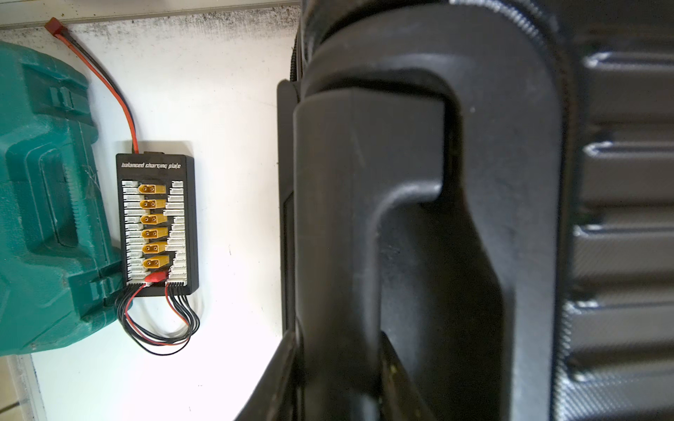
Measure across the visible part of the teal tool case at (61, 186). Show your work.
Physical size ≈ 23.7 cm
Opposite edges: (61, 61), (61, 347)
Size in pixels = 347 - 61 = 286 px
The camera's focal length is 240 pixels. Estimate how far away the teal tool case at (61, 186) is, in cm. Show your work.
Distance = focal length × physical size / size in pixels = 240 × 23.7 / 286 = 19.9 cm
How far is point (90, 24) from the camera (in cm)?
23.8
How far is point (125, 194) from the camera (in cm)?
23.7
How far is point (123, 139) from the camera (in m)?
0.246
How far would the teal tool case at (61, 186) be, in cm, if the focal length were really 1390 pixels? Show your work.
Distance = focal length × physical size / size in pixels = 1390 × 23.7 / 286 = 115.2 cm
